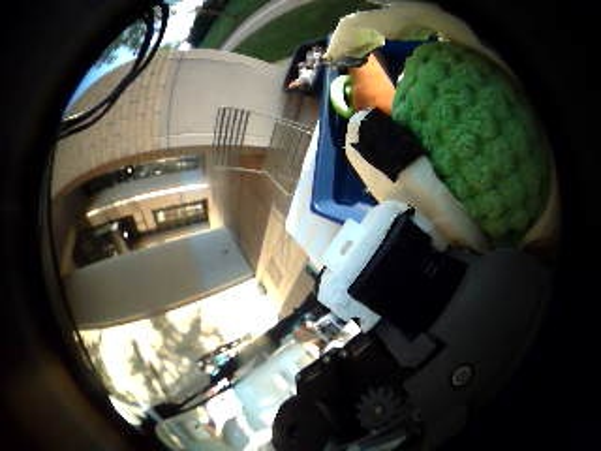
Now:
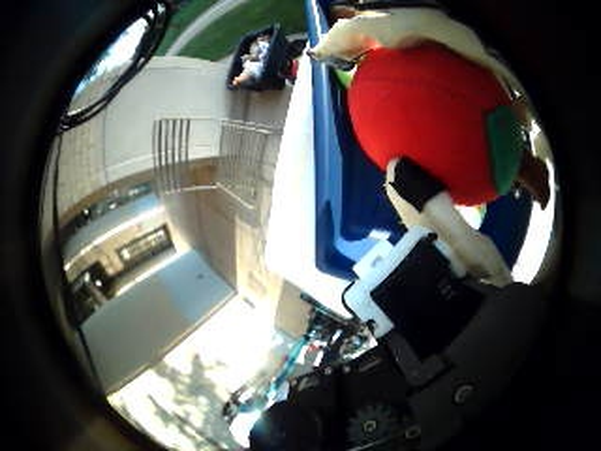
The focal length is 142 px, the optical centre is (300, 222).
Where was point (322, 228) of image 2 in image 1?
[316, 184]
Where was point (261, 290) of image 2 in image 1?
[278, 277]
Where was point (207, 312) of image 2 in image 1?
[222, 285]
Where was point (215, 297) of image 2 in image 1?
[233, 273]
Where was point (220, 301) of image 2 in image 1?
[237, 278]
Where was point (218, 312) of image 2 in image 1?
[232, 288]
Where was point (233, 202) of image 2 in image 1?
[273, 189]
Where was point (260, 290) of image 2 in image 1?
[276, 276]
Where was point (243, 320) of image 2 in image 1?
[252, 301]
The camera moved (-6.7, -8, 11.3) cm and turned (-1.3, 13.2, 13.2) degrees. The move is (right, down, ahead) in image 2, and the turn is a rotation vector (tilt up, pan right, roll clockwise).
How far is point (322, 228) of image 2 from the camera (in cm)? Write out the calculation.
In image 1: (316, 184)
Lens distortion: small
Corrected for the turn = (316, 184) rotated by (1.3, -13.2, -13.2) degrees = (274, 181)
Parallax in x = 274 − 322 = -48 px
Pixels from centre = 274 − 300 = -26 px
Depth = (focal length × move right − pixels from centre × move ahead) / parallax = (142 × (-6.7) − (-26) × 11.3) / (-48) = (-951.4 − (-293.8)) / (-48) = -657.6 / (-48) = 13.7 cm
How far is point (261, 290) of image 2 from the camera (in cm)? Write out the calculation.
In image 1: (278, 277)
Lens distortion: small
Corrected for the turn = (278, 277) rotated by (1.3, -13.2, -13.2) degrees = (257, 284)
Parallax in y = 284 − 290 = -6 px, too small to triangulate
Estimated depth ≈ 217.7 cm
